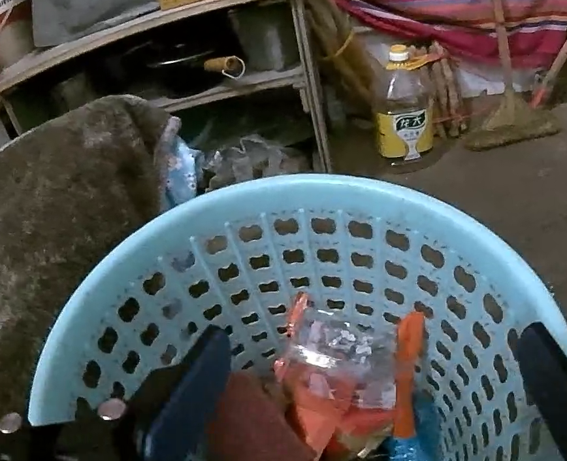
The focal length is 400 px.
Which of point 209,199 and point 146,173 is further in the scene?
point 146,173

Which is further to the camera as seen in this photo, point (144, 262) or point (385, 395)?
point (385, 395)

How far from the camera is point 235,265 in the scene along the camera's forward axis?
0.267 m

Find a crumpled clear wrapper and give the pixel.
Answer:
(339, 361)

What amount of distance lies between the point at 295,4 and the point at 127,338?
62.2 centimetres

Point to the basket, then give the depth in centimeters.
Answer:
[267, 197], 23.7 centimeters

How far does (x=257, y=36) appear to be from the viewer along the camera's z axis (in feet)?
2.462

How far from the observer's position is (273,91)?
95.2 centimetres

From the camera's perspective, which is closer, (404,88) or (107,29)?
(107,29)

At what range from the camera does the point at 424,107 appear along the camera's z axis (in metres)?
0.924

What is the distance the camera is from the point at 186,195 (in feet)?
1.536

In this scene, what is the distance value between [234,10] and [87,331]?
2.649 ft

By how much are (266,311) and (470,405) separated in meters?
0.153

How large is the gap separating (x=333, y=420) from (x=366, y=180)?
162 millimetres

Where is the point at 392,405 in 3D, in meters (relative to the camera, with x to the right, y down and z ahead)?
(0.069, 0.120, 0.247)

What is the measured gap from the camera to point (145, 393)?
0.084m

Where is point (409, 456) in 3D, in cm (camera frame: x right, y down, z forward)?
(8.2, 16.5, 24.7)

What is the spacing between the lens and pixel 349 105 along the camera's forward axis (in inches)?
41.82

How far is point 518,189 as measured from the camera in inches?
34.70
